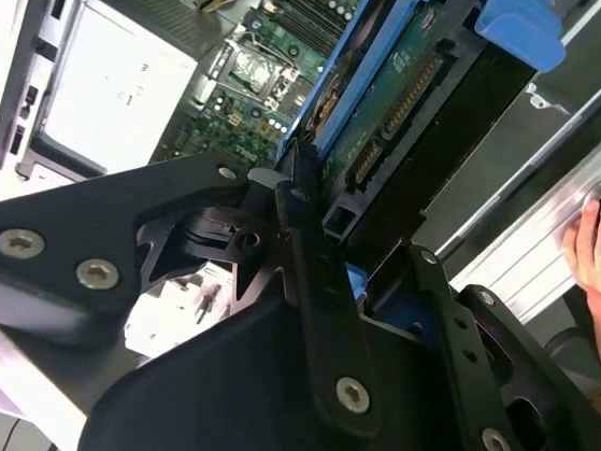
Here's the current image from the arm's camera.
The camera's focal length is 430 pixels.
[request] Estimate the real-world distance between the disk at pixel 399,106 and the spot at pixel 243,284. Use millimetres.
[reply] 60
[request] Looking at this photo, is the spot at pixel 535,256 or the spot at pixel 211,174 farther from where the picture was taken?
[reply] spot at pixel 535,256
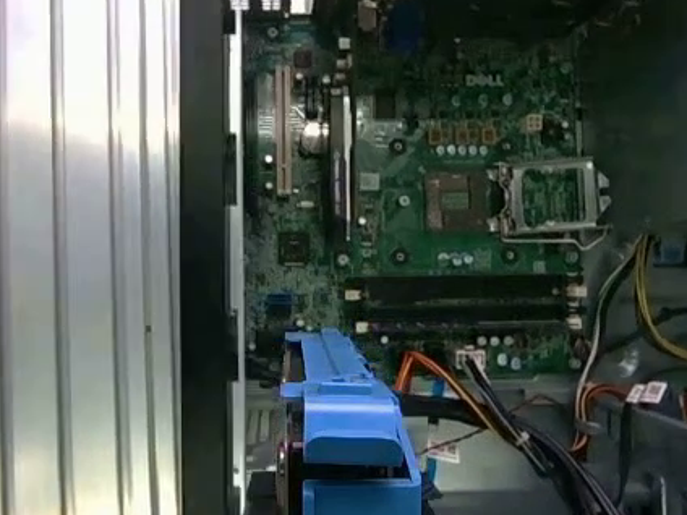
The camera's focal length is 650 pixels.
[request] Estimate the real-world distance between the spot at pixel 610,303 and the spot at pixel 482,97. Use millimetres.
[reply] 164
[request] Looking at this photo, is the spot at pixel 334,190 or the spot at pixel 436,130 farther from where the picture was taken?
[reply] spot at pixel 436,130
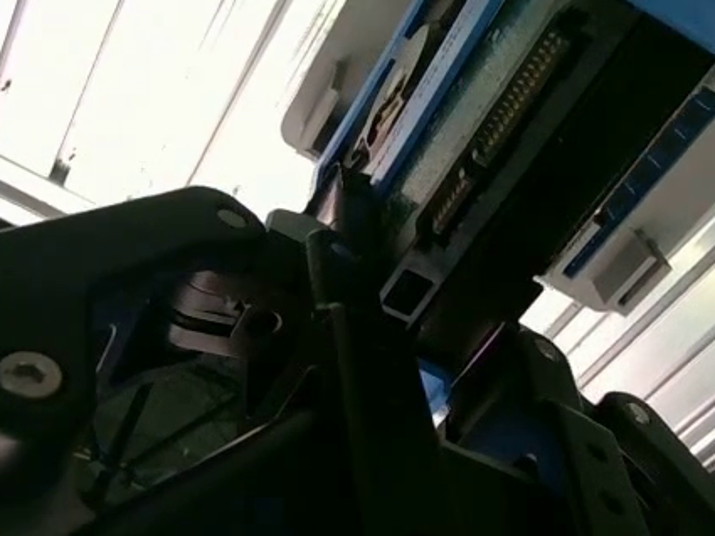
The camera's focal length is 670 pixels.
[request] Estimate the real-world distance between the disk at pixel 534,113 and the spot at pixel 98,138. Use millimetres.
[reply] 286
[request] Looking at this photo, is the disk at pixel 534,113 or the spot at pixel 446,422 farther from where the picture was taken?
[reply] spot at pixel 446,422
